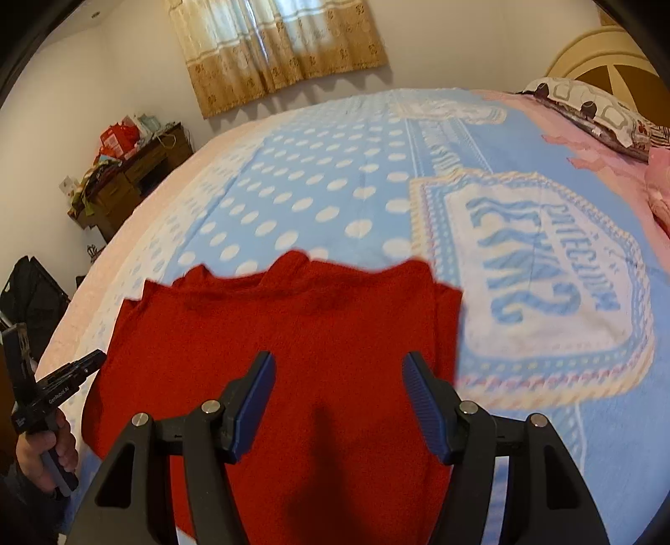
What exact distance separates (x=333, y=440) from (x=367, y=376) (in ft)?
0.162

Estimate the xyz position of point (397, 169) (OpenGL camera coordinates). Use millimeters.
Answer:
(89, 178, -347)

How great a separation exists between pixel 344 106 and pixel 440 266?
32.65 inches

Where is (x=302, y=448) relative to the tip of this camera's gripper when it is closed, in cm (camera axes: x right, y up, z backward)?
(-2.4, -6.7, -1.3)

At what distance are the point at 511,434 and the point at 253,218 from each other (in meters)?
0.386

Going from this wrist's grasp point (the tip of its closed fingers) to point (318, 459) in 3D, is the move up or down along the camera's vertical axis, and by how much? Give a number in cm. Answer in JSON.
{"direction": "down", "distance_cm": 7.0}

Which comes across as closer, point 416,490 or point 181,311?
point 416,490

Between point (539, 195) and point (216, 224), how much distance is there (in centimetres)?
49.4

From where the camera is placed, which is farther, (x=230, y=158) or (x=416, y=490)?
(x=230, y=158)

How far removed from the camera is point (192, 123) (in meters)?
1.709

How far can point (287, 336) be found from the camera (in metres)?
0.206

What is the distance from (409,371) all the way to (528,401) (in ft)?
0.368

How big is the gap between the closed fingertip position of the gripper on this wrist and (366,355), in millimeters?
53

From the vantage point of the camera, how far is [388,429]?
0.139 metres

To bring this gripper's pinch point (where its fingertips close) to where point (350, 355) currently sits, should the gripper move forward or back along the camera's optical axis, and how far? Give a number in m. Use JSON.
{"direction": "forward", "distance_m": 0.052}

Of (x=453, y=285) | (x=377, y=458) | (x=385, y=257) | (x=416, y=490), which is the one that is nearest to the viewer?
(x=416, y=490)

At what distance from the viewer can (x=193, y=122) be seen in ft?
5.577

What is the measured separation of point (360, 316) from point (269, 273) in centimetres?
10.8

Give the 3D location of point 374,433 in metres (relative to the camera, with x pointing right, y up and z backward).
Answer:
(0.022, -0.089, -0.139)

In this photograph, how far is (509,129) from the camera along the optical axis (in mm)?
391

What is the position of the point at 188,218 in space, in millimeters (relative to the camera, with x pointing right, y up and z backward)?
(-305, 143, -447)

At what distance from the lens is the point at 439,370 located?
0.150 m

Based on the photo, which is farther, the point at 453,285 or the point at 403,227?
the point at 403,227

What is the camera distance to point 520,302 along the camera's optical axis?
177mm

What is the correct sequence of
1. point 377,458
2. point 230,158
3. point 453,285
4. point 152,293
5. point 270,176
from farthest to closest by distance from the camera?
1. point 230,158
2. point 270,176
3. point 152,293
4. point 453,285
5. point 377,458

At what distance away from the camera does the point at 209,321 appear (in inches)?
9.48

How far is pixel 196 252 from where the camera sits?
35.1 cm
